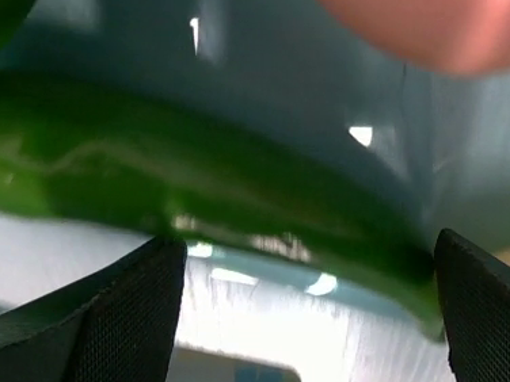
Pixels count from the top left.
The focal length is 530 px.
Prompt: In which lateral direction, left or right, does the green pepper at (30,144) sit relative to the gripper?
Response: left

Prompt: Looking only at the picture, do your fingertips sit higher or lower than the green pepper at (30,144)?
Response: lower

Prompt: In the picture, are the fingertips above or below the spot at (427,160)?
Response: below

